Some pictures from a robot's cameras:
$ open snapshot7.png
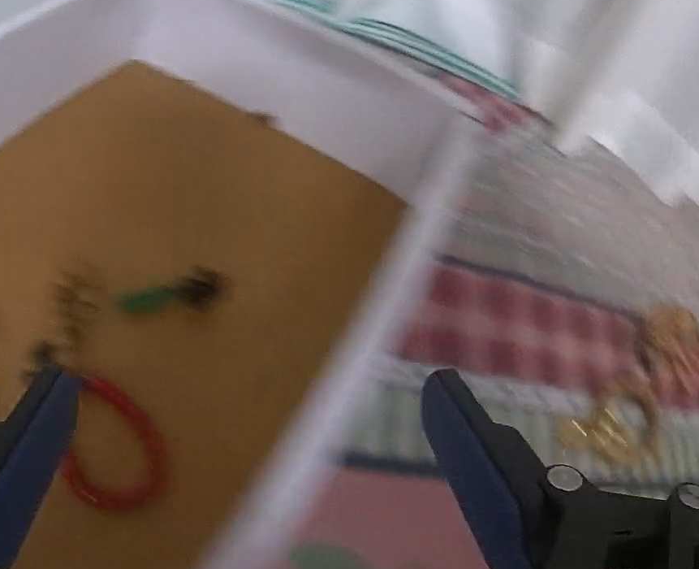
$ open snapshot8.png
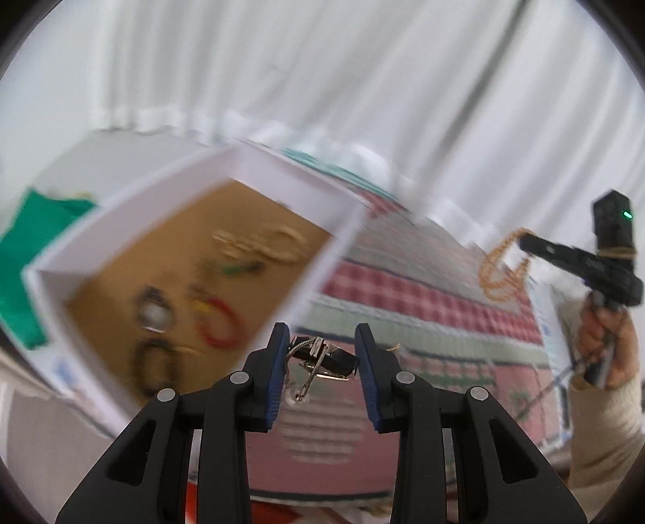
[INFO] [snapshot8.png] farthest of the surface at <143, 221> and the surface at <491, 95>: surface at <491, 95>
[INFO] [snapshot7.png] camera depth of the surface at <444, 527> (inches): 10.9
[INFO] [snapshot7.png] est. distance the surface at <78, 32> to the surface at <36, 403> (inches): 13.7
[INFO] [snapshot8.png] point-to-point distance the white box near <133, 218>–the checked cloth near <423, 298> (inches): 21.9
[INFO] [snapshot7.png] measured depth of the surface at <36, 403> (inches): 3.3
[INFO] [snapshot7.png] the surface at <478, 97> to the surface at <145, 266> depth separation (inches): 10.1
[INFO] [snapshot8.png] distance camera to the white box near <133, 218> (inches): 12.1
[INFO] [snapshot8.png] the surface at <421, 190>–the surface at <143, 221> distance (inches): 25.4
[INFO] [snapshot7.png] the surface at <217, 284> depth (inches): 12.2
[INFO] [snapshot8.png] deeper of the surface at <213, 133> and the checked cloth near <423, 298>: surface at <213, 133>
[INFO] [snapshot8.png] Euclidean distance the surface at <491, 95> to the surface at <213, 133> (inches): 29.8
